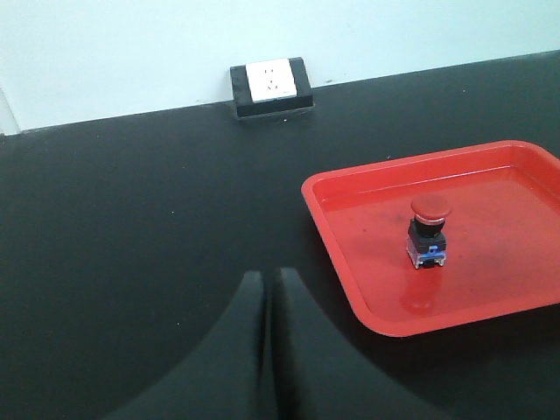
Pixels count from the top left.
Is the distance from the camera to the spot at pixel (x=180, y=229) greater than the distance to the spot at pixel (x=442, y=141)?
No
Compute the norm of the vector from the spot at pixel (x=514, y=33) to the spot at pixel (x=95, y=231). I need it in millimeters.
889 mm or so.
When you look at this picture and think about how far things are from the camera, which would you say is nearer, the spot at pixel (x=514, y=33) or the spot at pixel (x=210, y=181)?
The nearer one is the spot at pixel (x=210, y=181).
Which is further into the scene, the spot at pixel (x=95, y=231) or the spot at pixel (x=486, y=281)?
My answer is the spot at pixel (x=95, y=231).
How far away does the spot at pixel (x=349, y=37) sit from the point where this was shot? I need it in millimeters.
The spot at pixel (x=349, y=37) sits about 848 mm away.
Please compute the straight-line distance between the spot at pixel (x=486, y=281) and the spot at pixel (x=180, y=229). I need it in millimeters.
About 353 mm apart.
